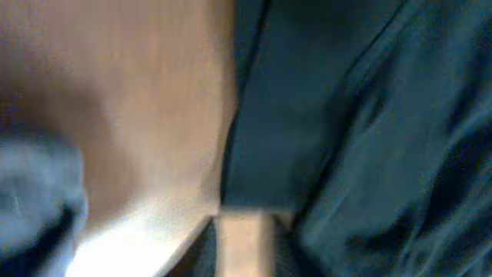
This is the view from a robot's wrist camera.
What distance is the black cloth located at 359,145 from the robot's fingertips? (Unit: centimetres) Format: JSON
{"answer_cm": 11.0}
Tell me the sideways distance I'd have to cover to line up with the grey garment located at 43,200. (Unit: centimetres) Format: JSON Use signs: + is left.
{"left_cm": 9.8}
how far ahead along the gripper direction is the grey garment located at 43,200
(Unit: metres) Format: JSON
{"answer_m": 0.023}
